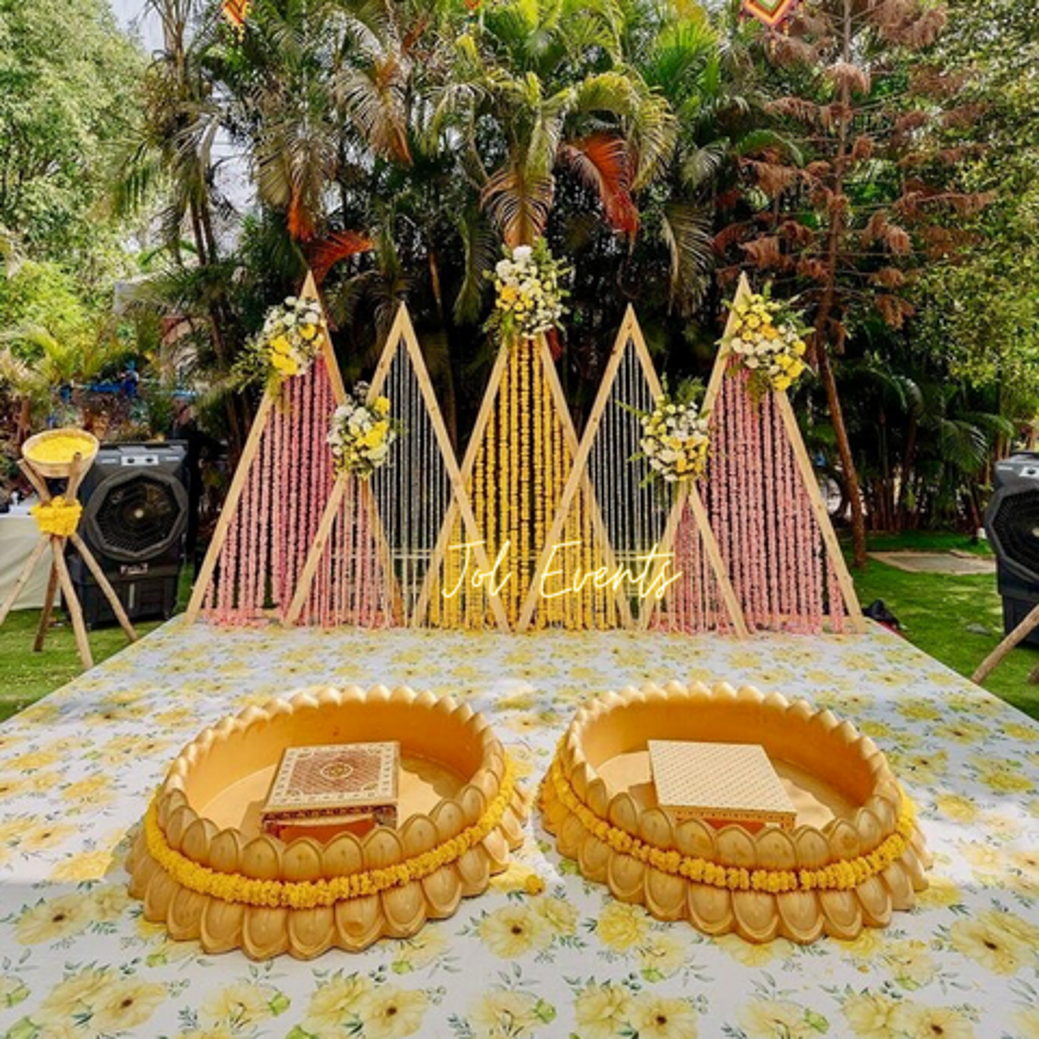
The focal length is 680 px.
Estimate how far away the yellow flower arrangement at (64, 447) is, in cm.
387.1
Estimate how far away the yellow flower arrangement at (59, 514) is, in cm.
377.1
